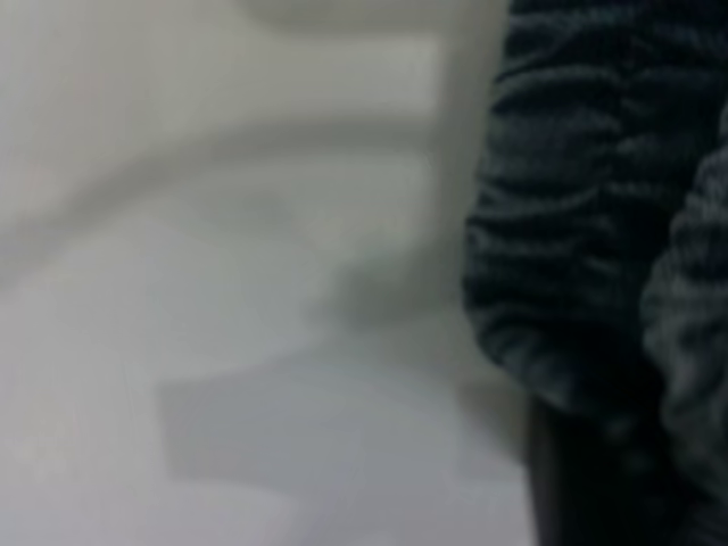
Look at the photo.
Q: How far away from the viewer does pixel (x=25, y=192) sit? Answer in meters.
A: 0.083 meters.
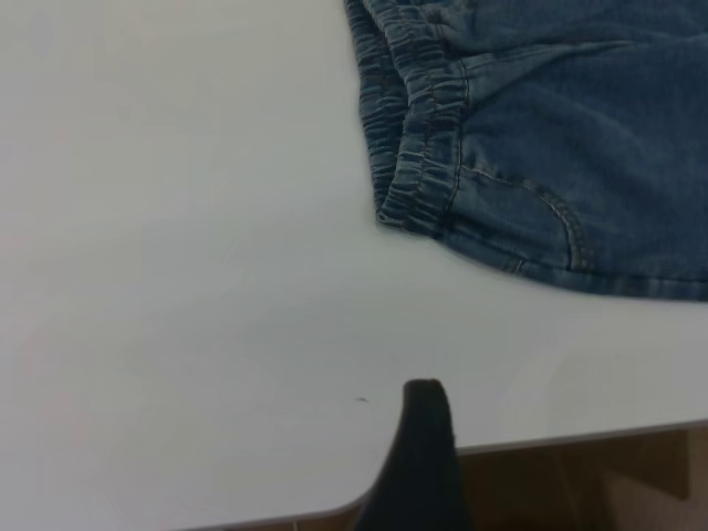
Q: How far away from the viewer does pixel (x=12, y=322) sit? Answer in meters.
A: 0.422 meters.
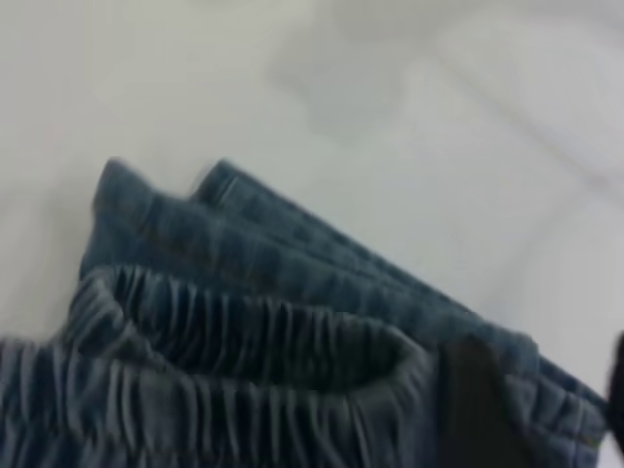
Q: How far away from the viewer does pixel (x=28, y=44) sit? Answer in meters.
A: 0.240 meters.
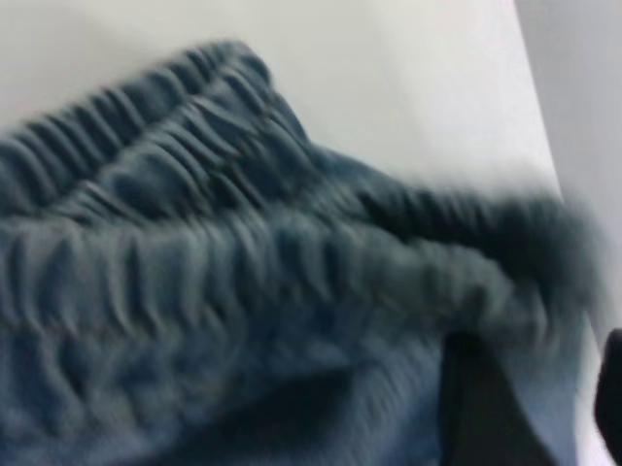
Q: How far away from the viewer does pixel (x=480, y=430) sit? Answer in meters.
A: 0.089 meters.
